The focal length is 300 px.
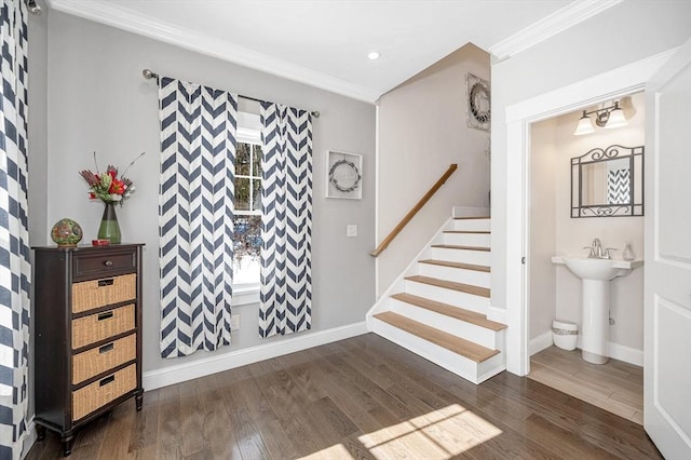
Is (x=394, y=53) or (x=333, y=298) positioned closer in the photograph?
(x=394, y=53)

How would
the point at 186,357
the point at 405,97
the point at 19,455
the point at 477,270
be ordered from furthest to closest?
the point at 405,97, the point at 477,270, the point at 186,357, the point at 19,455

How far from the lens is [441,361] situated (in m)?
2.53

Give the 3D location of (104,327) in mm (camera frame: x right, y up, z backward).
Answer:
(-1377, -558, -1717)

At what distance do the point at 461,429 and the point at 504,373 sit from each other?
0.88m

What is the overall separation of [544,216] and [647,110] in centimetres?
131

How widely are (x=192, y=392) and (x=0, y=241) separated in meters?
1.46

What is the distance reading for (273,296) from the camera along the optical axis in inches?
104

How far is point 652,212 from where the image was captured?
5.21 feet

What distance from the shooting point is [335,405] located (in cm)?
199

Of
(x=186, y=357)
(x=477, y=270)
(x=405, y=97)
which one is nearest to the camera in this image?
(x=186, y=357)

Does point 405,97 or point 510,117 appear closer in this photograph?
point 510,117

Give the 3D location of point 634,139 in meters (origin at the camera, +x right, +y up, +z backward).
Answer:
(2.37, 0.74, -2.47)

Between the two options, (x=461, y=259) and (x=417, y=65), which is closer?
(x=417, y=65)

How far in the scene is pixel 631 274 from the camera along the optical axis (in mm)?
2527

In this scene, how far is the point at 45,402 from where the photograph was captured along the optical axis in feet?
5.30

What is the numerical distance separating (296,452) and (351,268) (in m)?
1.81

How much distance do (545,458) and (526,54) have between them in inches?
103

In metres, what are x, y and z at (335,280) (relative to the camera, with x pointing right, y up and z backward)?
(-0.10, -0.51, -3.08)

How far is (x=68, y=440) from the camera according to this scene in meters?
1.54

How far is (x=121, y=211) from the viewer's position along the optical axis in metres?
2.07

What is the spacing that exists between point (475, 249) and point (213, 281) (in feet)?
8.48

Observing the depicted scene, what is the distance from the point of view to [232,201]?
2.42 metres
